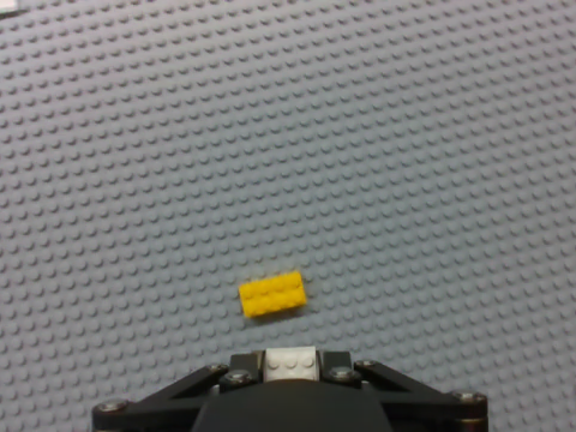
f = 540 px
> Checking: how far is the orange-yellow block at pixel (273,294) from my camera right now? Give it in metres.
~0.275 metres
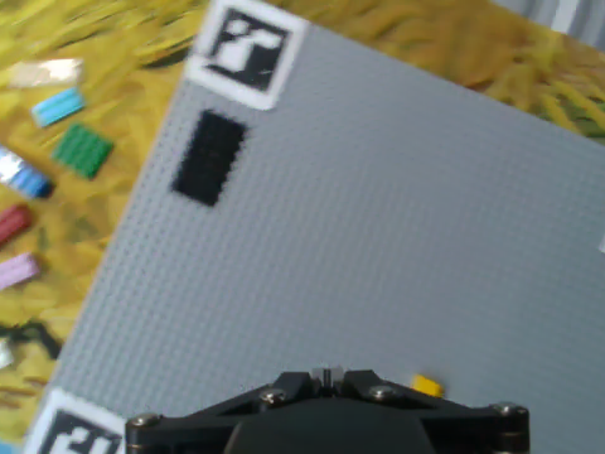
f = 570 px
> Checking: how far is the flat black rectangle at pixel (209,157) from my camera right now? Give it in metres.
~0.372 metres
